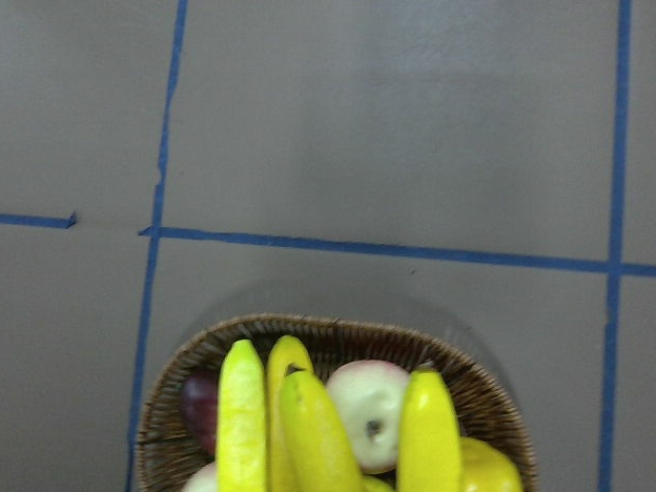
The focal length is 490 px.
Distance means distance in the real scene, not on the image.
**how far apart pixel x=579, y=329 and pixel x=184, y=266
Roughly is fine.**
346 mm

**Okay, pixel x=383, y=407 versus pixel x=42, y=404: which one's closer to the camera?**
Pixel x=383, y=407

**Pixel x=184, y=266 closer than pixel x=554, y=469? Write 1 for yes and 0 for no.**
0

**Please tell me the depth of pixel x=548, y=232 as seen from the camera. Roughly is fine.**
399 mm

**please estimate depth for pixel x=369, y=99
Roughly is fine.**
434 mm

